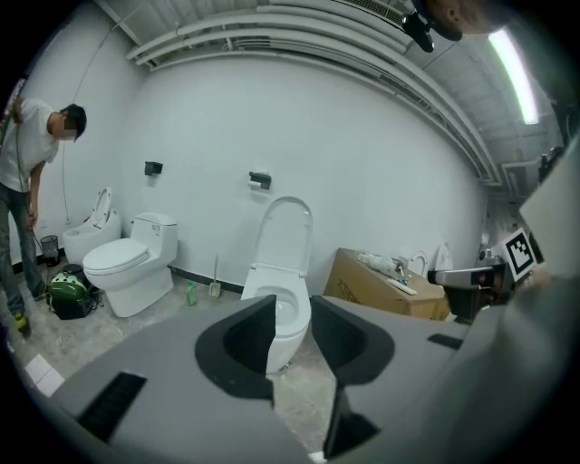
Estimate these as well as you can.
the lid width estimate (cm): 36.6
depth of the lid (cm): 93.4
